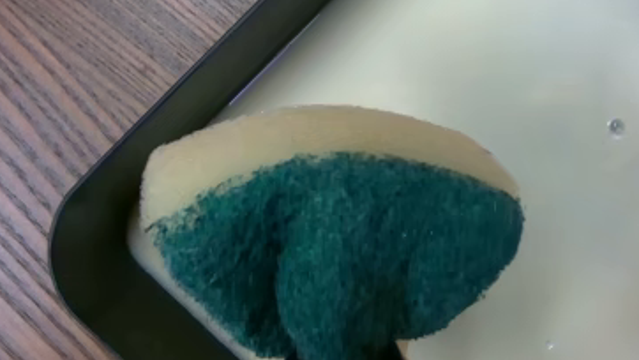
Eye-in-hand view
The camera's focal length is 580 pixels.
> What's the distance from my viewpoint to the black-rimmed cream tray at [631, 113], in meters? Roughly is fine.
0.19m
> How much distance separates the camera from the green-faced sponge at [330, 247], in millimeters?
79mm
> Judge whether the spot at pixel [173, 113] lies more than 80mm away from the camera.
yes
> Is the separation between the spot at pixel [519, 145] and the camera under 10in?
yes
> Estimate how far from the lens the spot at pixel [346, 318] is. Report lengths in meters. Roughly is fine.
0.08m
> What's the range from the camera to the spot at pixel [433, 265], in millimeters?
85mm
